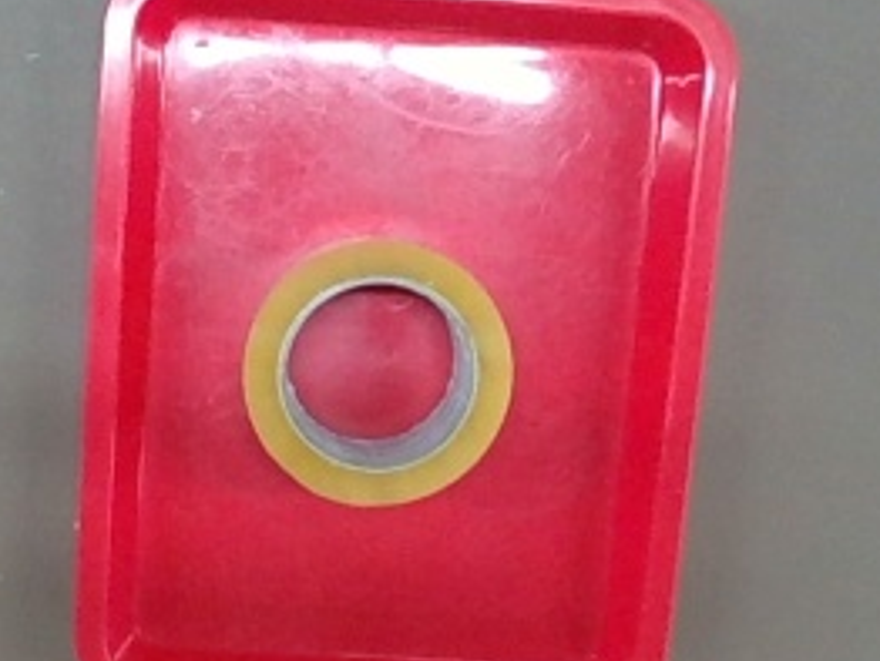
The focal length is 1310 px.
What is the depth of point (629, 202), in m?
0.57
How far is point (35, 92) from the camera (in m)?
0.56
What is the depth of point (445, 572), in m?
0.60
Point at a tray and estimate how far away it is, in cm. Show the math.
Location: (431, 139)
Opposite edges: (93, 326), (700, 370)
Span in pixels = √((700 - 93)² + (370 - 326)²) = 609 px
Physical span ≈ 26.1 cm
Depth = focal length · physical span / span in pixels = 1310 · 26.1 / 609 = 56.1 cm
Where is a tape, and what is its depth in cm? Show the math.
Location: (401, 468)
Opposite edges: (243, 372), (512, 372)
Span in pixels = 512 - 243 = 269 px
Physical span ≈ 11.4 cm
Depth = focal length · physical span / span in pixels = 1310 · 11.4 / 269 = 55.5 cm
